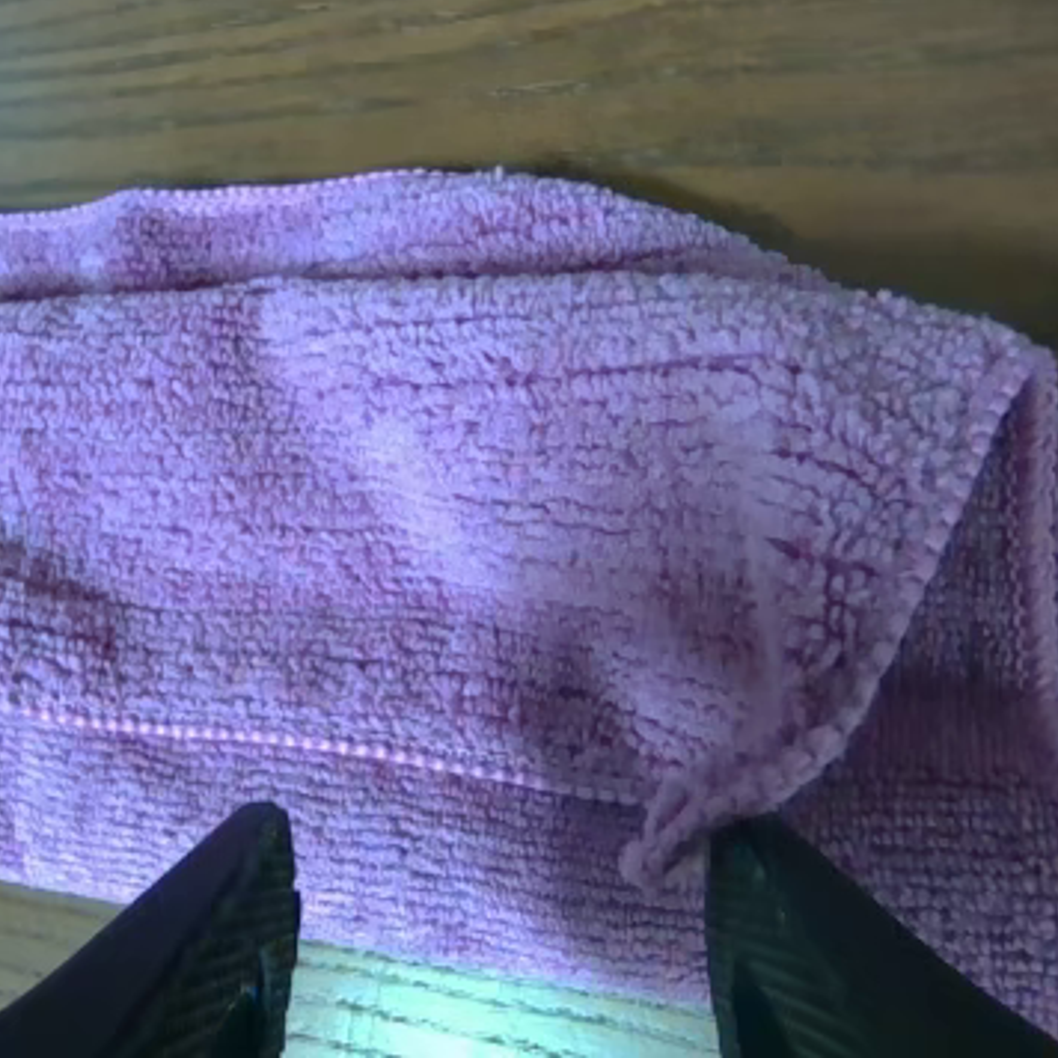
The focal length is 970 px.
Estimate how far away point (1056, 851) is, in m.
0.104
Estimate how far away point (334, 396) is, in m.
0.136
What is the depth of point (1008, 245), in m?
0.130
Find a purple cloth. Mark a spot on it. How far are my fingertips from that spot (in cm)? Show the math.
Where the fingertips would meet: at (485, 873), depth: about 9.5 cm
Purple cloth: at (408, 503), depth: about 13.2 cm
Forward = object depth - fingertip depth = 13.2 - 9.5 = 3.7 cm
Right of the fingertips: about -1.1 cm
Down from the fingertips: about -3.7 cm
Total distance = sqrt(forward^2 + right^2 + down^2) = sqrt(3.7^2 + (-1.1)^2 + (-3.7)^2) = 5.3 cm
